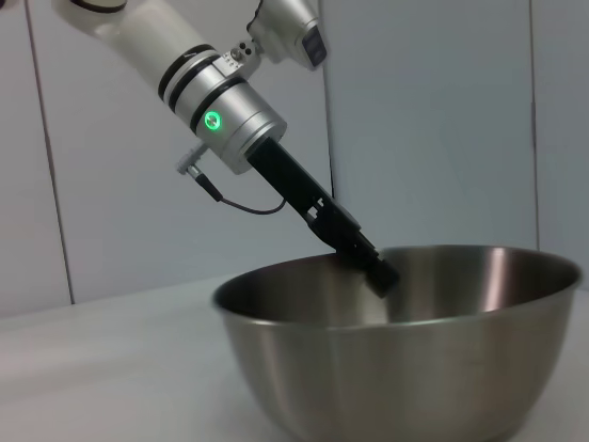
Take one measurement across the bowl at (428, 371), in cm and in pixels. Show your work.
Actual span ≈ 17.0 cm
Edges: (242, 370), (562, 337)
Apparent span = √((562 - 242)² + (370 - 337)²) = 322 px
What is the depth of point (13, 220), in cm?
76.9
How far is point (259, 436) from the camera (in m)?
0.395
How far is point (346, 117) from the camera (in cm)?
95.1
